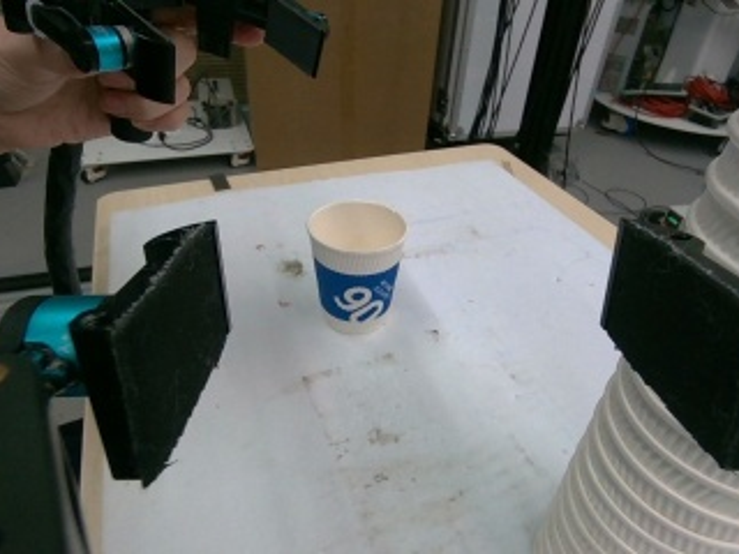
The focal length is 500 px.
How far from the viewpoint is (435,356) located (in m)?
0.41

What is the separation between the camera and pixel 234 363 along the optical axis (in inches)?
15.60

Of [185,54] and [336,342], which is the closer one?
[185,54]

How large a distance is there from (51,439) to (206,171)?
6.990 ft

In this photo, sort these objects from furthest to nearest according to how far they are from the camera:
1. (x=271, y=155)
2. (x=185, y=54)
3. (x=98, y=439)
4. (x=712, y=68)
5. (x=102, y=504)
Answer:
(x=712, y=68) > (x=271, y=155) > (x=98, y=439) > (x=102, y=504) > (x=185, y=54)

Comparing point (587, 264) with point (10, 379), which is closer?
point (10, 379)

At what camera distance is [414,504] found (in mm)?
309

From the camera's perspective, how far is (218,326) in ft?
0.34

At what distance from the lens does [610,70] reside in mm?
3046

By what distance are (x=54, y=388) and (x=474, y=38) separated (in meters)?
2.25

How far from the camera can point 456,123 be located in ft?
7.36

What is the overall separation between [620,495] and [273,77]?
1.97 meters

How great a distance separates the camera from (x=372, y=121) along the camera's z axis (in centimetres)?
214.1

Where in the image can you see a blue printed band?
(356, 292)

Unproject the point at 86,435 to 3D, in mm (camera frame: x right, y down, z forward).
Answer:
(-191, 107, 341)

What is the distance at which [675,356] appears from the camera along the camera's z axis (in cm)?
8.3

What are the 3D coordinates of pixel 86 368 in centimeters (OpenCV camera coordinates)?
(-3.9, 1.3, 7.0)

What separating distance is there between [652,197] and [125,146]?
7.626 feet
